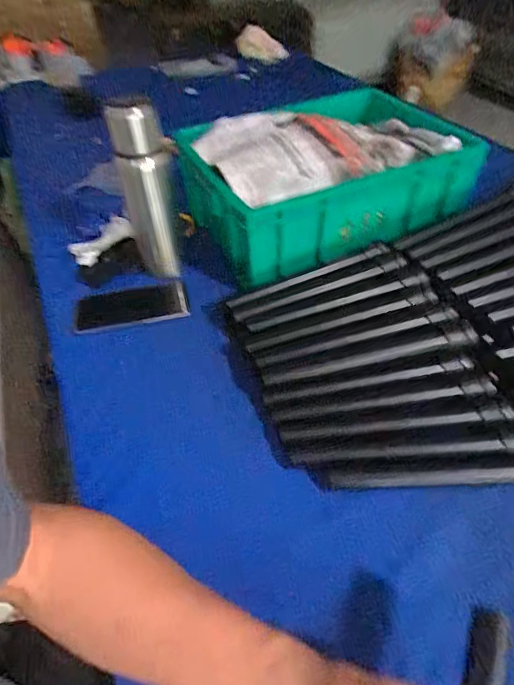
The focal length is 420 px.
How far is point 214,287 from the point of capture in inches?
23.57

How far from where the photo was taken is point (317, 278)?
1.867ft

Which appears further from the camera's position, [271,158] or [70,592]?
[271,158]

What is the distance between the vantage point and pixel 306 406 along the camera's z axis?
1.523 ft

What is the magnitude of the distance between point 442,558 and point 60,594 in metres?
0.309

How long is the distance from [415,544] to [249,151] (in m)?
0.501

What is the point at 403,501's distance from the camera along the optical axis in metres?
0.397

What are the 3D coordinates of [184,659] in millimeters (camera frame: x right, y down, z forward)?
(-50, 219, 290)

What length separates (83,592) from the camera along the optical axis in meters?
0.306

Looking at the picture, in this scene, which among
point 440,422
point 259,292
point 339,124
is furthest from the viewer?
point 339,124

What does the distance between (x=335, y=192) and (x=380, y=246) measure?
113 millimetres

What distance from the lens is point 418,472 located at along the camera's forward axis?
411 mm

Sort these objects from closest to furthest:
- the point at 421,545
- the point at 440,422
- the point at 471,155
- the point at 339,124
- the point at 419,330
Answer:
the point at 421,545, the point at 440,422, the point at 419,330, the point at 471,155, the point at 339,124

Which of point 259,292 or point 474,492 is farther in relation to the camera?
point 259,292

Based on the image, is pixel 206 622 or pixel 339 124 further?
pixel 339 124

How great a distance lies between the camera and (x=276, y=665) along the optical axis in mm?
281

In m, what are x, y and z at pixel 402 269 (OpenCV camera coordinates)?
(0.194, -0.097, 0.559)

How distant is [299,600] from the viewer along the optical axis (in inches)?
14.32

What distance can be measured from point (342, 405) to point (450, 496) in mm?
134

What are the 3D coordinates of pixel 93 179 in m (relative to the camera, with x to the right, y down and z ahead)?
(-0.299, -0.298, 0.765)

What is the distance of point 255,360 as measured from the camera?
0.497 meters

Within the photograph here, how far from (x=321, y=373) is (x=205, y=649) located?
0.919 ft

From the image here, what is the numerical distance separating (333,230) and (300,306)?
0.442ft
